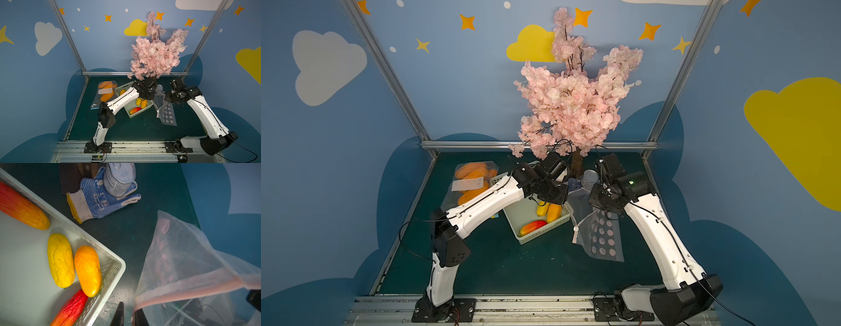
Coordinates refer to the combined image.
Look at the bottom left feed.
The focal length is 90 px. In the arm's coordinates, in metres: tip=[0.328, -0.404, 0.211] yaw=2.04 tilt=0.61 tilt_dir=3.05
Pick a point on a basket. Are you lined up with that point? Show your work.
Basket: at (113, 270)
Spot straight below the gripper: (106, 272)
Offset right in the picture ≈ 0.012 m
Offset up in the picture ≈ 0.008 m
Picture right, in the arm's axes = (cos(yaw), sin(yaw)) = (cos(2.04), sin(2.04)) = (-0.452, 0.892)
Picture up, in the arm's axes = (-sin(yaw), cos(yaw)) = (-0.892, -0.452)
Move = offset right · picture right + offset up · picture up = 0.012 · (-0.452, 0.892) + 0.008 · (-0.892, -0.452) = (-0.013, 0.007) m
Goal = tip + move = (0.328, -0.404) + (-0.013, 0.007) = (0.315, -0.397) m
Length of the move = √((-0.013)² + 0.007²) = 0.015 m
Lined up (within 0.02 m)? 0.015 < 0.02, so yes
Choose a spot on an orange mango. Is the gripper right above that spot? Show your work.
Orange mango: at (88, 271)
Spot straight below the gripper: (106, 272)
Offset right in the picture ≈ -0.048 m
Offset up in the picture ≈ 0.012 m
Picture right, in the arm's axes = (cos(yaw), sin(yaw)) = (cos(2.04), sin(2.04)) = (-0.452, 0.892)
Picture up, in the arm's axes = (-sin(yaw), cos(yaw)) = (-0.892, -0.452)
Move = offset right · picture right + offset up · picture up = -0.048 · (-0.452, 0.892) + 0.012 · (-0.892, -0.452) = (0.011, -0.048) m
Goal = tip + move = (0.328, -0.404) + (0.011, -0.048) = (0.339, -0.452) m
Length of the move = √(0.011² + (-0.048)²) = 0.049 m
Lined up (within 0.02 m)? 0.049 ≥ 0.02, so no
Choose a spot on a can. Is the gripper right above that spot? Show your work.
Can: at (120, 178)
Spot straight below the gripper: (106, 272)
Offset right in the picture ≈ 0.021 m
Offset up in the picture ≈ 0.218 m
Picture right, in the arm's axes = (cos(yaw), sin(yaw)) = (cos(2.04), sin(2.04)) = (-0.452, 0.892)
Picture up, in the arm's axes = (-sin(yaw), cos(yaw)) = (-0.892, -0.452)
Move = offset right · picture right + offset up · picture up = 0.021 · (-0.452, 0.892) + 0.218 · (-0.892, -0.452) = (-0.204, -0.080) m
Goal = tip + move = (0.328, -0.404) + (-0.204, -0.080) = (0.124, -0.484) m
Length of the move = √((-0.204)² + (-0.080)²) = 0.219 m
Lined up (within 0.02 m)? 0.219 ≥ 0.02, so no
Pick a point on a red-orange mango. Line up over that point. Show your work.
Red-orange mango: at (21, 208)
Spot straight below the gripper: (106, 272)
Offset right in the picture ≈ -0.171 m
Offset up in the picture ≈ 0.135 m
Picture right, in the arm's axes = (cos(yaw), sin(yaw)) = (cos(2.04), sin(2.04)) = (-0.452, 0.892)
Picture up, in the arm's axes = (-sin(yaw), cos(yaw)) = (-0.892, -0.452)
Move = offset right · picture right + offset up · picture up = -0.171 · (-0.452, 0.892) + 0.135 · (-0.892, -0.452) = (-0.043, -0.214) m
Goal = tip + move = (0.328, -0.404) + (-0.043, -0.214) = (0.285, -0.618) m
Length of the move = √((-0.043)² + (-0.214)²) = 0.218 m
Lined up before moving (within 0.02 m)? 0.218 ≥ 0.02, so no
